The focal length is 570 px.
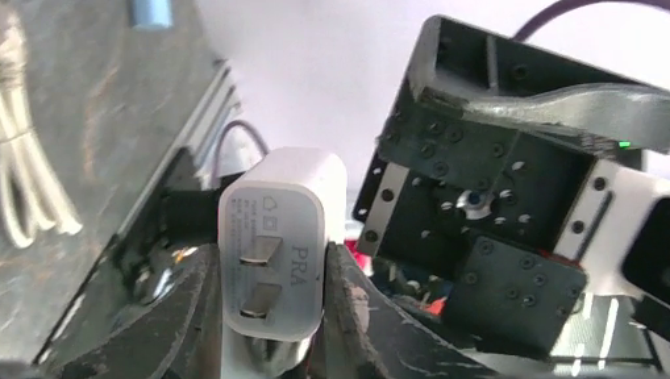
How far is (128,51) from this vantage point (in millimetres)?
548

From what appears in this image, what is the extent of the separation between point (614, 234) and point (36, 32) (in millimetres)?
408

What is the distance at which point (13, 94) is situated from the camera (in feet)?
1.158

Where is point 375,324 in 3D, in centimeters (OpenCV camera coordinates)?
(0.6, 2.1, 9.0)

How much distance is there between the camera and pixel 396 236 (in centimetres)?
25.7

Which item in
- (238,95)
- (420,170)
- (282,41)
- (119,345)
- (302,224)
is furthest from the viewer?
(238,95)

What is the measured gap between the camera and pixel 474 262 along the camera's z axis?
0.806 ft

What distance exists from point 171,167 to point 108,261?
0.154 m

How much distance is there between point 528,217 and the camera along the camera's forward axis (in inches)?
10.02

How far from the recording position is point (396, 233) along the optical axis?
0.256 m

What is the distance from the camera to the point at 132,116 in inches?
21.71

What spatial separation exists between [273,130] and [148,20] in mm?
351

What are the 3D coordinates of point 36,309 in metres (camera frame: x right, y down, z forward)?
(-0.223, 0.090, 0.405)

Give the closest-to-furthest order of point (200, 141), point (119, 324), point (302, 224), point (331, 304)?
point (331, 304), point (302, 224), point (119, 324), point (200, 141)

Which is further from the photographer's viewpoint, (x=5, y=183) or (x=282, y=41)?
(x=282, y=41)

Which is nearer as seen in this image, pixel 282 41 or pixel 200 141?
pixel 200 141

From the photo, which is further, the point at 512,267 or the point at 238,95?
the point at 238,95

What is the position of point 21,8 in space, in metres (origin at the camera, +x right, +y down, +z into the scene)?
(-0.232, -0.134, 0.397)

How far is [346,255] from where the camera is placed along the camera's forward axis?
0.125m

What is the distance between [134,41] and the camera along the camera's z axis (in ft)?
1.841

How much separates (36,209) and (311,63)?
0.507 metres

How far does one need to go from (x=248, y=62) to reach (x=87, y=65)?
357 mm

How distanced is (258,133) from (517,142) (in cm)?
65.5
